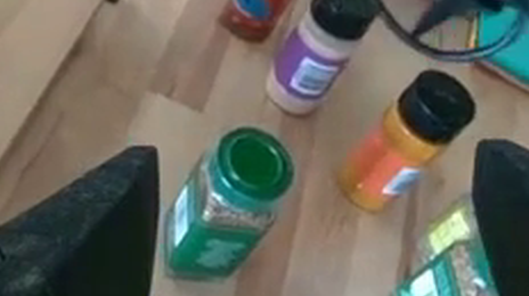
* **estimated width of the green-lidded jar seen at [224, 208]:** 5cm
